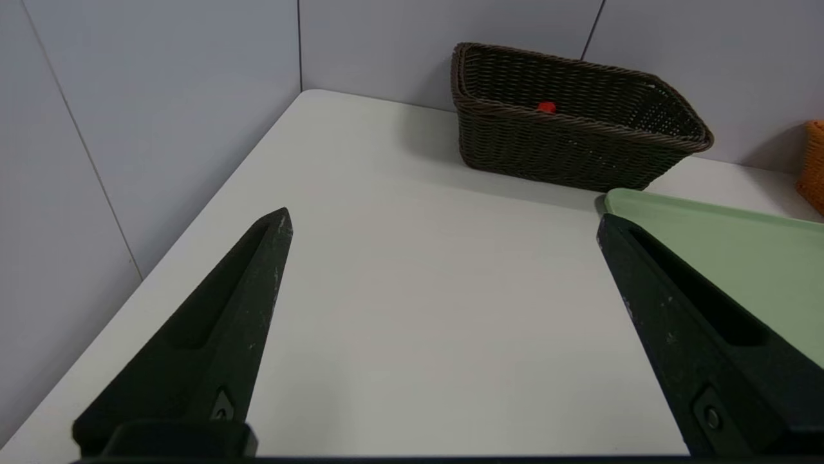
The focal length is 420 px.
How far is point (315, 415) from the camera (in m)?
0.265
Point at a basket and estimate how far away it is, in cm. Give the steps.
Location: (625, 129)
Edge pixels: (454, 101), (708, 148)
Size in the image = √((708 − 454)² + (148 − 101)²) = 258 px
Actual size ≈ 27.1 cm
Depth = focal length × actual size / size in the image = 420 × 27.1 / 258 = 44.1 cm
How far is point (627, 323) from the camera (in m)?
0.358
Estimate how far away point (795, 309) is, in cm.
39.7
